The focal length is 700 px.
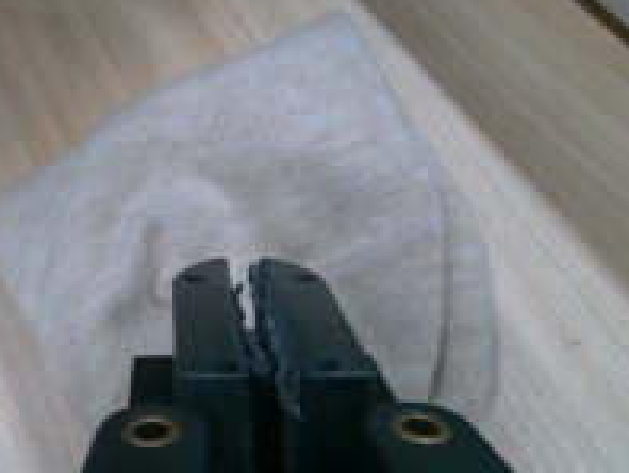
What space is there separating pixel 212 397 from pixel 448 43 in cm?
13.9

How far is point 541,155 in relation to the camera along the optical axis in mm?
165

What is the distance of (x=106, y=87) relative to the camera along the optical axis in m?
0.168

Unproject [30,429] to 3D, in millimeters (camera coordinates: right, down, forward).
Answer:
(-54, 37, 124)

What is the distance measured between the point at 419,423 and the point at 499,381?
0.076 m

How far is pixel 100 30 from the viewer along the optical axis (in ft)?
0.584

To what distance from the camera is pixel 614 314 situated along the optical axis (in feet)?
0.480

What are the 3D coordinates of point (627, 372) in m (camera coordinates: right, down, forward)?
(0.057, 0.025, 0.140)

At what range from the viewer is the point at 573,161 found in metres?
0.165

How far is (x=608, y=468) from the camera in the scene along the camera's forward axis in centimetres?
13.1

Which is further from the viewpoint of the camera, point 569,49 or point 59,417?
point 569,49

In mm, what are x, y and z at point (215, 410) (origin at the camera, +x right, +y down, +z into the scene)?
(-9, 16, 64)

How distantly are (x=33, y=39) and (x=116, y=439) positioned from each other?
14.9cm

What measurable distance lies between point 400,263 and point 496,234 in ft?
0.170

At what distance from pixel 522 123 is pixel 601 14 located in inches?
1.55

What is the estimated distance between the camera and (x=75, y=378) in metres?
0.111

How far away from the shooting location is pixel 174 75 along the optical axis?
171 mm

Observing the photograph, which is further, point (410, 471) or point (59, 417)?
point (59, 417)

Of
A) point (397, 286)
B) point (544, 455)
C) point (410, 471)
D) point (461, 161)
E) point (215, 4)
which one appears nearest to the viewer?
point (410, 471)

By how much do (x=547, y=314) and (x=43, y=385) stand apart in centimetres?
10.0

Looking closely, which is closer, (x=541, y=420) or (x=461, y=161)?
(x=541, y=420)

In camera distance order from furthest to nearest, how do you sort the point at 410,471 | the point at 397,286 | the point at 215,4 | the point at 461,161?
the point at 215,4, the point at 461,161, the point at 397,286, the point at 410,471

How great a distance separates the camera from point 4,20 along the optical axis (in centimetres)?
17.8
